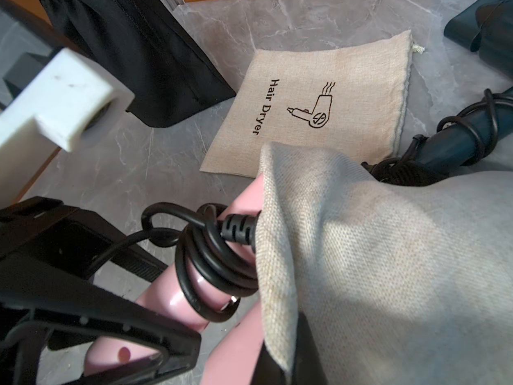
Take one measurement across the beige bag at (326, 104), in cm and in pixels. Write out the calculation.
Actual span ≈ 24.3 cm
Edges: (227, 116), (406, 95)
Span in the image = √((406 − 227)² + (116 − 95)²) = 180 px
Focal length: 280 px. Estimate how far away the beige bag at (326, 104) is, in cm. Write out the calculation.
Distance = focal length × actual span / span in the image = 280 × 24.3 / 180 = 37.8 cm
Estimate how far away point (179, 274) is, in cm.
11.8
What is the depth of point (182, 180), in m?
0.382
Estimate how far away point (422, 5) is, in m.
0.391
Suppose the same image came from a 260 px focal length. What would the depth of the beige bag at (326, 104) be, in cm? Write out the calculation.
Distance = focal length × actual span / span in the image = 260 × 24.3 / 180 = 35.1 cm
